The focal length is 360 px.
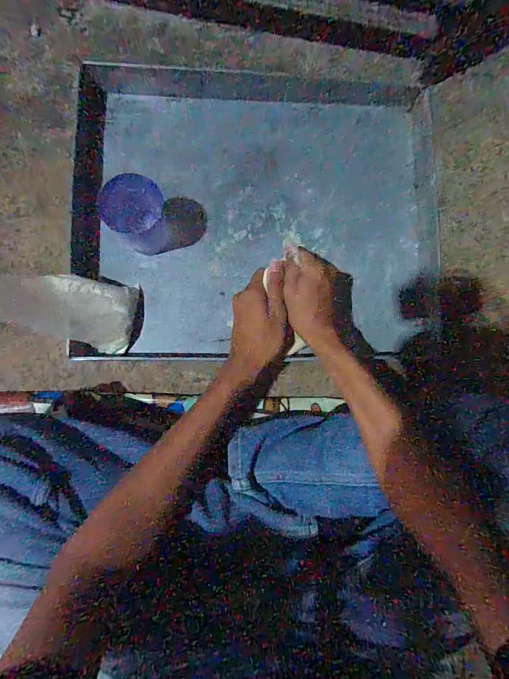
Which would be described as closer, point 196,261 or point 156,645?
point 156,645

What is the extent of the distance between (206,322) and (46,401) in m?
0.24

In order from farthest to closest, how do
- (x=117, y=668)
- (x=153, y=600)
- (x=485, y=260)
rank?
(x=485, y=260) > (x=153, y=600) > (x=117, y=668)

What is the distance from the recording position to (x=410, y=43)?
1.689 ft

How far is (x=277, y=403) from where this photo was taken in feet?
1.66

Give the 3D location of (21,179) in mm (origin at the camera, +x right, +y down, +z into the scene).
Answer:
(-333, -229, 510)

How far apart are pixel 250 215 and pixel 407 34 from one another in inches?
13.23

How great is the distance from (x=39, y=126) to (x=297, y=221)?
403 millimetres

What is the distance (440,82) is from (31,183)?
2.020 feet

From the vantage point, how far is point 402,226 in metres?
0.56

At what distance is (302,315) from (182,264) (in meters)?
0.20

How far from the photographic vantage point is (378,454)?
46.3cm

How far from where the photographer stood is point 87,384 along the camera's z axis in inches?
19.52

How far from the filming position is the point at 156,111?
544 mm

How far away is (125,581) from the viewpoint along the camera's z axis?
0.32 m

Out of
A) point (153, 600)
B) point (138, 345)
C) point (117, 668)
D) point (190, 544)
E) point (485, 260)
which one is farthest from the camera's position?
point (485, 260)

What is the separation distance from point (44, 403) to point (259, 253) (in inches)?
14.51

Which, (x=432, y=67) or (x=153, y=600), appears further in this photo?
(x=432, y=67)

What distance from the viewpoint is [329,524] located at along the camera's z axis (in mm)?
416

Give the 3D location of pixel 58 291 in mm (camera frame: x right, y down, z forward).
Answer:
(-243, -60, 444)

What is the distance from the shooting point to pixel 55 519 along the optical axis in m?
0.32

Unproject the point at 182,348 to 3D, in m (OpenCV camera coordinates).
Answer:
(-0.104, 0.013, 0.517)

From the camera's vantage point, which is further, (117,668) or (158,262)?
(158,262)
